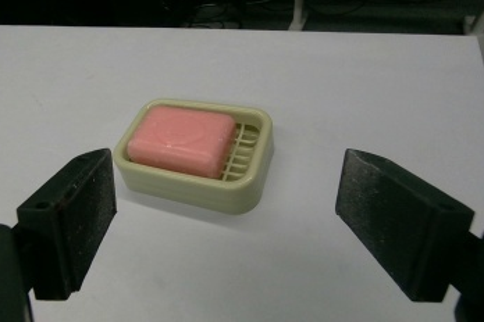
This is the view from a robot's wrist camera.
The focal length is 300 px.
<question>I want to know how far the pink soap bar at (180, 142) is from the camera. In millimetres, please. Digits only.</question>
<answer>228</answer>
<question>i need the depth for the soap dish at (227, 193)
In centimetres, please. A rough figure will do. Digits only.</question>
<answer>21</answer>
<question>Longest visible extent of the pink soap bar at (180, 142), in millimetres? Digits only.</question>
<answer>76</answer>
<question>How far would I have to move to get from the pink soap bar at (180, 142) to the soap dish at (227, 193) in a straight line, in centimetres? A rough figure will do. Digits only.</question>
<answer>5</answer>
